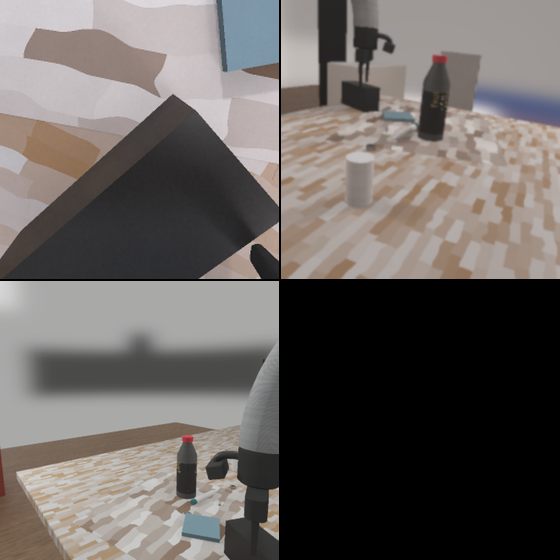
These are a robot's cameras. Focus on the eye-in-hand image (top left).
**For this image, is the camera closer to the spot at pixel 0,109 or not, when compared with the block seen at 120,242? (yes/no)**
no

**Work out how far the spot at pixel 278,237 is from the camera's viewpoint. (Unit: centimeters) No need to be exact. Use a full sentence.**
The z-distance from the camera to the spot at pixel 278,237 is 18 centimeters.

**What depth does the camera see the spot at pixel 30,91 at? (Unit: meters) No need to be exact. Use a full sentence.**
Along the camera's viewing axis, the spot at pixel 30,91 is 0.16 meters out.

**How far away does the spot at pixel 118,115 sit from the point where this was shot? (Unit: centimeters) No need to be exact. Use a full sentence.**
The camera is separated from the spot at pixel 118,115 by 16 centimeters.

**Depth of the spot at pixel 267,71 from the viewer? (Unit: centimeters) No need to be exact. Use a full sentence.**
The range from the camera to the spot at pixel 267,71 is 16 centimeters.

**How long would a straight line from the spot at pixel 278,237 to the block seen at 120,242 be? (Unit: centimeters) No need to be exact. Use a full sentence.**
The vector from the spot at pixel 278,237 to the block seen at 120,242 has a length of 12 centimeters.

